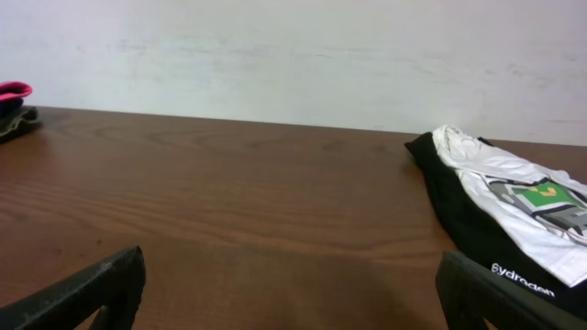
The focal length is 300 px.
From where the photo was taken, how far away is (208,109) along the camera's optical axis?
25.01 inches

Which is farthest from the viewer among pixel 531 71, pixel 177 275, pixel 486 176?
pixel 531 71

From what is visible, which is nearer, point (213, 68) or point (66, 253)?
point (66, 253)

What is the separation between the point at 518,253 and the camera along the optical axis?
11.74 inches

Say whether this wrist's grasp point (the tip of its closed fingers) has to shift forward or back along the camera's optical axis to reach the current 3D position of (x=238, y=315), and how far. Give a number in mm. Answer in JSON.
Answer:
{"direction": "forward", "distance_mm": 161}

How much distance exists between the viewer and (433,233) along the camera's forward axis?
0.35 meters

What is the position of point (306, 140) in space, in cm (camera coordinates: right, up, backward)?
(3.0, 4.3, -55.6)

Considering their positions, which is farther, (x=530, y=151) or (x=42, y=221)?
(x=530, y=151)

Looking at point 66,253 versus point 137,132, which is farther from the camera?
point 137,132

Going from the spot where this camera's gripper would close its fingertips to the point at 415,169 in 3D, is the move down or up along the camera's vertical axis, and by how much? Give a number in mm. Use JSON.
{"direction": "up", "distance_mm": 26}

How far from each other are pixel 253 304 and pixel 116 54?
58.2cm

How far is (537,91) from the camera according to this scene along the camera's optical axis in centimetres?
53.1

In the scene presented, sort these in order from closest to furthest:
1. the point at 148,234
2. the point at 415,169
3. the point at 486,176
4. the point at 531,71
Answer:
the point at 148,234 < the point at 486,176 < the point at 415,169 < the point at 531,71

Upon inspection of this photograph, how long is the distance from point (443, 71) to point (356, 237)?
0.38m

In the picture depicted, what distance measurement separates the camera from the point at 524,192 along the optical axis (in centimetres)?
36.8

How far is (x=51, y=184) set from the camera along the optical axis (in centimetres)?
41.4

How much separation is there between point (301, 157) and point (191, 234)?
0.751ft

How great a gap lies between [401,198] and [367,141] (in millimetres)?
175

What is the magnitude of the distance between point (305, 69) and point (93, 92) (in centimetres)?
47.5

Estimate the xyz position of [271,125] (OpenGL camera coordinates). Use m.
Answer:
(-0.039, 0.080, -0.616)

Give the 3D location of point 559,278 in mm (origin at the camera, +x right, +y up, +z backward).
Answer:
(238, -102, -262)

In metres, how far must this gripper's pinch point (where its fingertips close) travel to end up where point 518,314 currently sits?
0.06

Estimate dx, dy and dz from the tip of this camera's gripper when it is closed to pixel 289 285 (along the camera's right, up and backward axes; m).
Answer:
(-0.001, -0.082, -0.189)

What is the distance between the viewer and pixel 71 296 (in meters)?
0.07

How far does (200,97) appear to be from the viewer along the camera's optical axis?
62.3cm

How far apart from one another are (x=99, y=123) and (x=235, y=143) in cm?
29.8

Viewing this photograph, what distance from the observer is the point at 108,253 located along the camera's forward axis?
0.31m
